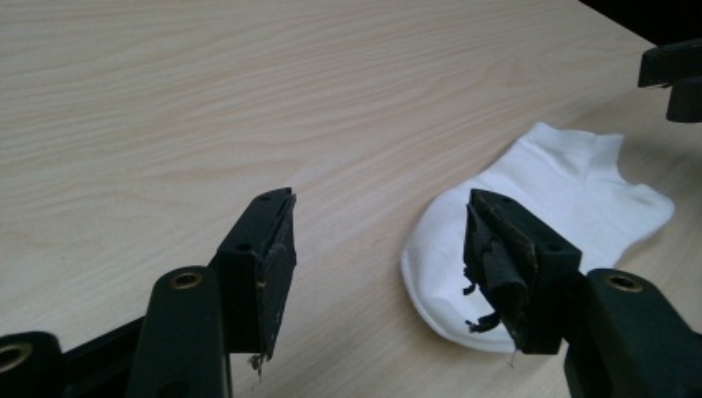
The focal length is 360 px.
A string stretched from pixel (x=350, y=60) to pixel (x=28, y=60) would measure 189 millimeters.
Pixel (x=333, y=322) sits 143 millimeters from the camera.
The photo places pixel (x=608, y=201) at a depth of 209 millimeters.
